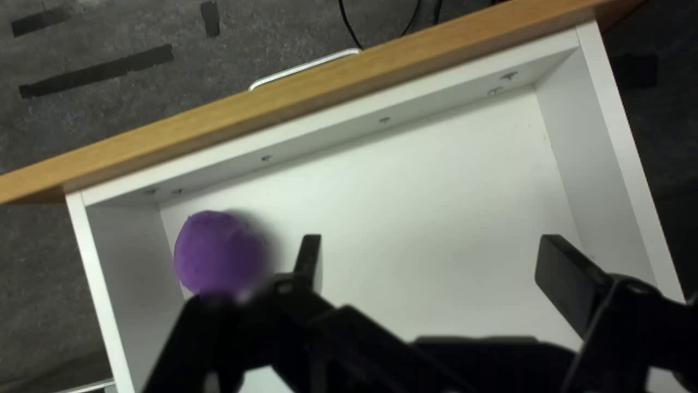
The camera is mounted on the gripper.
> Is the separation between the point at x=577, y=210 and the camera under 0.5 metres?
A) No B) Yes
B
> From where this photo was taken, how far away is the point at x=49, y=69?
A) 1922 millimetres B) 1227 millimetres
B
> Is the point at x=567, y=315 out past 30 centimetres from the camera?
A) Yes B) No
B
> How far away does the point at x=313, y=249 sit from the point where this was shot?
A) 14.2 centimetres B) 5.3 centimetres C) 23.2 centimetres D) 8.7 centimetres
A
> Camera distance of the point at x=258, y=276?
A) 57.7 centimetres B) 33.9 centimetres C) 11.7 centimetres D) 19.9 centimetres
B
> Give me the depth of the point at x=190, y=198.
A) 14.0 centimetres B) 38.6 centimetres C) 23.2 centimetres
B
